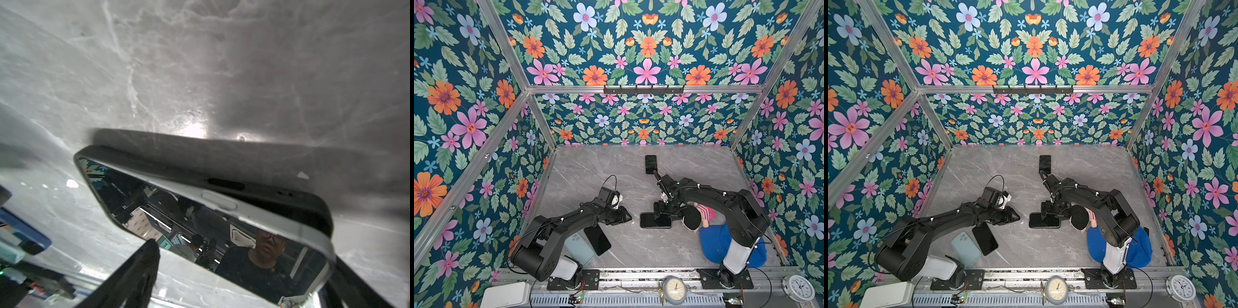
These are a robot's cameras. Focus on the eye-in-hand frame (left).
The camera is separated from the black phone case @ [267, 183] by 4 inches.
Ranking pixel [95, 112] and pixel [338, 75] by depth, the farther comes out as pixel [95, 112].
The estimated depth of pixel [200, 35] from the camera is 3 inches.
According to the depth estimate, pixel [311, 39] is 2 inches from the camera.
